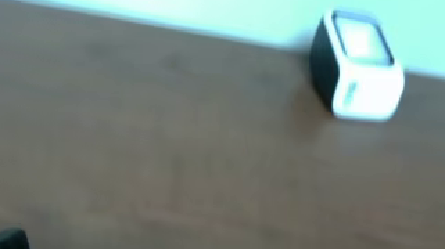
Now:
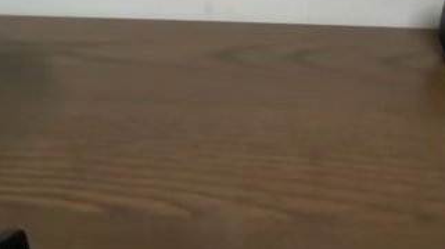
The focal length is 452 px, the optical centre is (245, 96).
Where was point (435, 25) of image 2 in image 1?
[307, 50]
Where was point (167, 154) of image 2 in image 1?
[20, 150]
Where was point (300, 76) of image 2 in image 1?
[175, 83]
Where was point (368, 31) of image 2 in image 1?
[246, 46]
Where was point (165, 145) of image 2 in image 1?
[20, 141]
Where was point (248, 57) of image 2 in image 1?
[125, 56]
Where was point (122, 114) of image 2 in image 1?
out of view
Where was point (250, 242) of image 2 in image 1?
out of view
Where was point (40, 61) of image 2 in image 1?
out of view
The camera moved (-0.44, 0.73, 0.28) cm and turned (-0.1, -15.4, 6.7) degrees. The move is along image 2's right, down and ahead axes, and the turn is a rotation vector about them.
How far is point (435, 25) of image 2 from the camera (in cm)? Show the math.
Match in image 1: (307, 50)
Lens distortion: small
With the camera's turn undone = (307, 50) rotated by (0.1, 15.4, -6.7) degrees = (432, 31)
Shift in y = 31 − 25 = 6 px, too small to triangulate
Depth by eye ≈ 60.3 cm
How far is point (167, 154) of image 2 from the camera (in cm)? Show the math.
Match in image 1: (20, 150)
Lens distortion: small
With the camera's turn undone = (20, 150) rotated by (0.1, 15.4, -6.7) degrees = (163, 162)
Shift in y = 162 − 154 = 8 px, too small to triangulate
Depth by eye ≈ 37.6 cm
